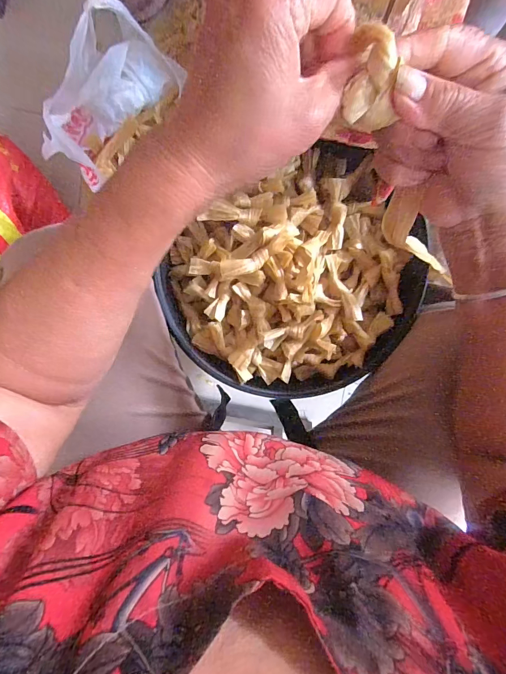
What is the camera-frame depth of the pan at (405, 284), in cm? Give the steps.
Edge pixels: (207, 373), (415, 258)
Actual span across the line of sight ≈ 27.9 cm
Span in the image = sqrt((415 - 207)^2 + (373 - 258)^2) = 238 px
Focal length ≈ 360 px
Depth = focal length * actual span / span in the image = 360 * 27.9 / 238 = 42.2 cm
